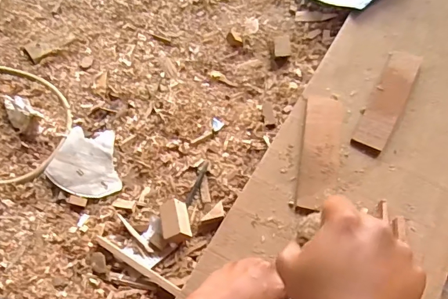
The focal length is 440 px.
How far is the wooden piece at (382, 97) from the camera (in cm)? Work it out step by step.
Opposite edges: (411, 54), (367, 151)
True size ≈ 16.3 cm
Size in the image = √((411 - 367)² + (151 - 54)²) = 107 px
Distance = focal length × true size / size in the image = 440 × 16.3 / 107 = 67.0 cm
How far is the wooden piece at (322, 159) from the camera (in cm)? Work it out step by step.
Opposite edges: (327, 96), (312, 210)
True size ≈ 16.6 cm
Size in the image = √((327 - 312)² + (210 - 96)²) = 115 px
Distance = focal length × true size / size in the image = 440 × 16.6 / 115 = 63.5 cm
